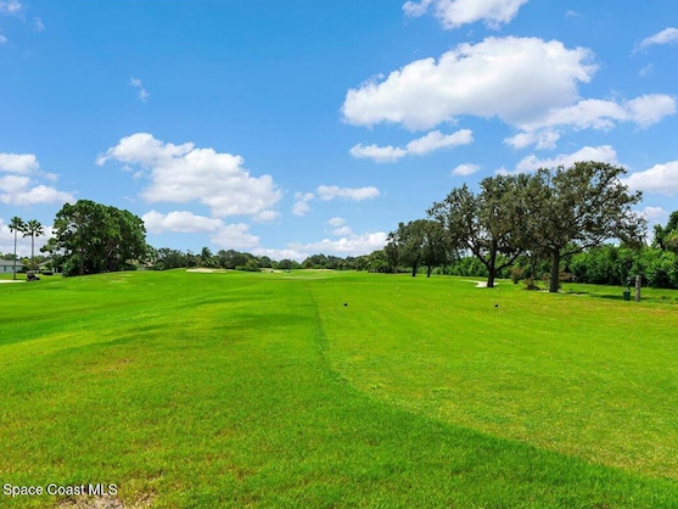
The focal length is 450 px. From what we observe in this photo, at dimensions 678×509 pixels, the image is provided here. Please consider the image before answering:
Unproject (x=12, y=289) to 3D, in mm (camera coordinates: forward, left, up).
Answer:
(49613, 36115, -3872)

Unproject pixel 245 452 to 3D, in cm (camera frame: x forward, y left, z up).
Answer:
(593, 124, -263)

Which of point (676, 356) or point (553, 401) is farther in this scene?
point (676, 356)

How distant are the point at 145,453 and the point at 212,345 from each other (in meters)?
7.79

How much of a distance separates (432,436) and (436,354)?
6127 millimetres

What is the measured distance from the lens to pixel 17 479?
5.41m

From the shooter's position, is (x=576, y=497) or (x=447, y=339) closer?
(x=576, y=497)

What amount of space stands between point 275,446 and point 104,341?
34.0ft

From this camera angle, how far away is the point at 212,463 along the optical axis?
5610 mm

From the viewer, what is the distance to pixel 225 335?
15.2 metres

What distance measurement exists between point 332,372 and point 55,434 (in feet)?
17.7

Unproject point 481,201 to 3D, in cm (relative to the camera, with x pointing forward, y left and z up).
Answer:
(5510, -1767, 653)

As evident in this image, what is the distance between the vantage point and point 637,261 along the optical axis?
63.6m

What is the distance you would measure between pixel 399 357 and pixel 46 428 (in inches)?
316

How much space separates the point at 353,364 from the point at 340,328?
21.0 feet

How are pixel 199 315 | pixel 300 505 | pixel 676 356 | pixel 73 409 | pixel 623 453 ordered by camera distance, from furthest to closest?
pixel 199 315
pixel 676 356
pixel 73 409
pixel 623 453
pixel 300 505

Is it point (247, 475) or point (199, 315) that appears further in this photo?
point (199, 315)

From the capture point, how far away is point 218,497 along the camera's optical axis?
16.0 feet

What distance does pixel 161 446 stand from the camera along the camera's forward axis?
20.2 ft

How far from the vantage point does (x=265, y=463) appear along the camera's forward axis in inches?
221

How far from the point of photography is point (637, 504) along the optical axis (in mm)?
4792

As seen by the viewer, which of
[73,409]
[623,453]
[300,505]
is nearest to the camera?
[300,505]

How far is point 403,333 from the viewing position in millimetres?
16416
